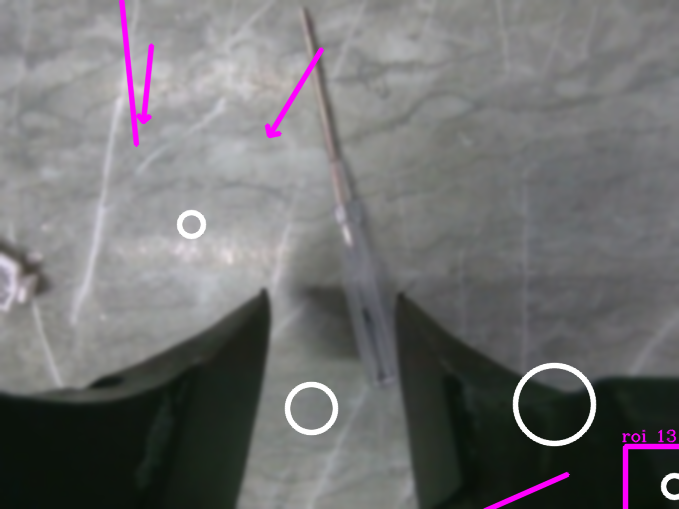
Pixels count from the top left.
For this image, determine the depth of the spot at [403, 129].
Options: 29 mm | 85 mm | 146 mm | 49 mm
146 mm
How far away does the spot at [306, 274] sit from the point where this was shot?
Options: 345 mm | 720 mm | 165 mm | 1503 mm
165 mm
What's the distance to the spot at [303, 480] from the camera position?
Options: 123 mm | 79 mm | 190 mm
190 mm
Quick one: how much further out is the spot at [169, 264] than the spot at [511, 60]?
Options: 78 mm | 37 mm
37 mm
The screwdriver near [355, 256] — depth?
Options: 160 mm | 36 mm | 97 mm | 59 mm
160 mm
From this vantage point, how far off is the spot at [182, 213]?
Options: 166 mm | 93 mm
166 mm
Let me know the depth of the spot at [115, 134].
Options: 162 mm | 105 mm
162 mm
